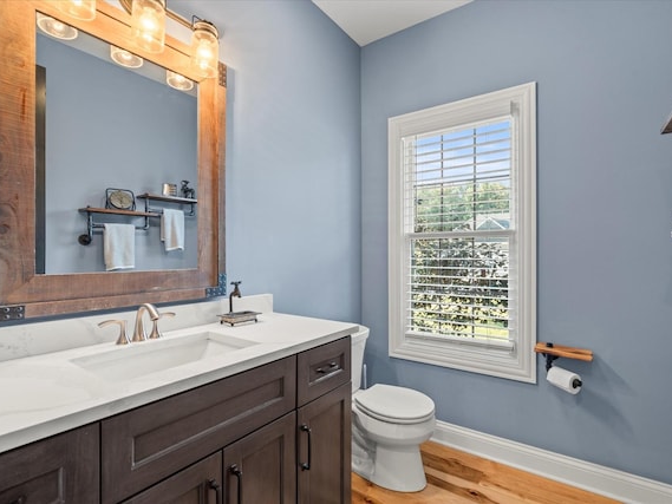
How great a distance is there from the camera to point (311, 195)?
2.18 meters

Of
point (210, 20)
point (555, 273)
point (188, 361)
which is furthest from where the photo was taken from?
point (555, 273)

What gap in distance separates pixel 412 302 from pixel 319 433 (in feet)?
4.35

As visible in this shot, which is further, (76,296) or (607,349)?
(607,349)

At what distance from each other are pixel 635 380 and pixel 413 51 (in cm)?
233

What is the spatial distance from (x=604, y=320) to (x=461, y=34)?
1.87 metres

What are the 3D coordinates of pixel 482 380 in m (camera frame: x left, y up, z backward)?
(-0.90, -0.79, -2.15)

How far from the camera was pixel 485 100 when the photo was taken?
211 cm

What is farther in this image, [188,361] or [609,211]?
[609,211]

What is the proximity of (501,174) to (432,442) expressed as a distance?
1749 millimetres

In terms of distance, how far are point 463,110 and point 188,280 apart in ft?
6.11

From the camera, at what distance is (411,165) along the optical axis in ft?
8.05

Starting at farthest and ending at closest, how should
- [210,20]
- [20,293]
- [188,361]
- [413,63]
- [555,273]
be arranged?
[413,63] → [555,273] → [210,20] → [188,361] → [20,293]

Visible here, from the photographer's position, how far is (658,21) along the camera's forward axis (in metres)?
1.64

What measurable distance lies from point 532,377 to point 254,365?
1.68m

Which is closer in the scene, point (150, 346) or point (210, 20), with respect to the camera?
point (150, 346)

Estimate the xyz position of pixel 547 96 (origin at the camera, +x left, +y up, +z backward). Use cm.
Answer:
(-118, 87, -193)

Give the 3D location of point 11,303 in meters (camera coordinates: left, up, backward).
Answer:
(0.94, -0.15, -1.07)

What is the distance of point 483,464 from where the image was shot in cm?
204

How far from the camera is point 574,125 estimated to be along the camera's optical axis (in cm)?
185

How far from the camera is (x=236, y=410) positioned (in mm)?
1010

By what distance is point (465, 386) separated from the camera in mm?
2210

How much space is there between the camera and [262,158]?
1861 millimetres
